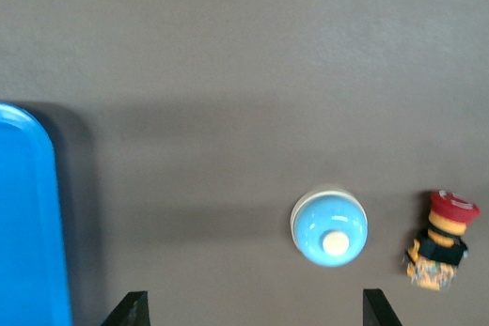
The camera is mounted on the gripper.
- Where in the image do you see a small figurine, and how far from the camera (in cm)? Format: JSON
- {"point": [439, 242], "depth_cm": 29.6}
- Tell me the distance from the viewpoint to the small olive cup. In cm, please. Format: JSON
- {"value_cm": null}
- What's the grasp width for the blue bell, in cm? Format: JSON
- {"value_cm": 6.2}
